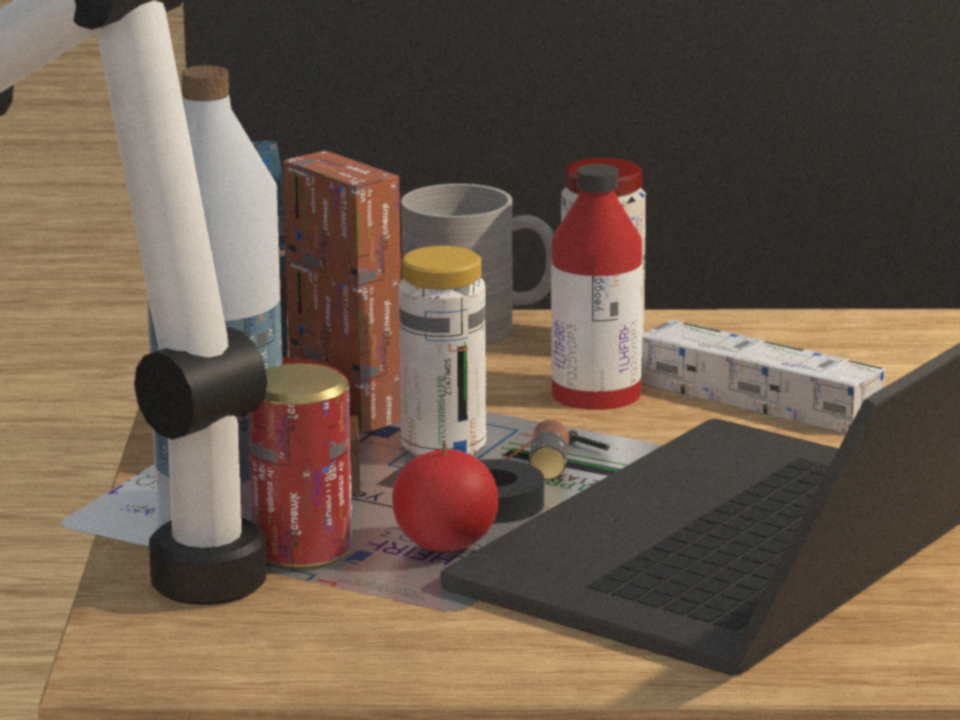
The actual distance between the box at (757,374) and the bottle at (596,298) is close to 0.13m.
As the crow flies, the laptop at (729,526) to the spot at (3,495) is 1.83m.
The camera sees the spot at (406,31) at a depth of 2.70m.
Looking through the camera, the bottle at (596,298) is about 2.27m away.
The laptop at (729,526) lies at roughly 2.06m from the camera.
